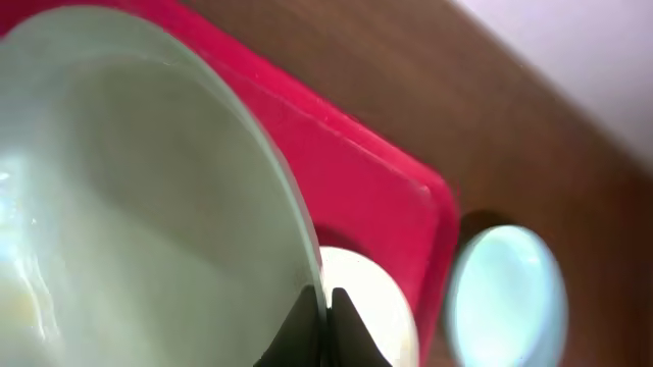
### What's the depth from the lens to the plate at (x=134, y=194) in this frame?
~12.2 cm

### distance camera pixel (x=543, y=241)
~44.9 cm

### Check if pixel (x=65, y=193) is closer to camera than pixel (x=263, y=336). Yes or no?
no

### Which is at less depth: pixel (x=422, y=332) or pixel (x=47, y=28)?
pixel (x=47, y=28)

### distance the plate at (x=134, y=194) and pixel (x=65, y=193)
~3.7 cm

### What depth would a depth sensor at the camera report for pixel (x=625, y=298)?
~53.1 cm

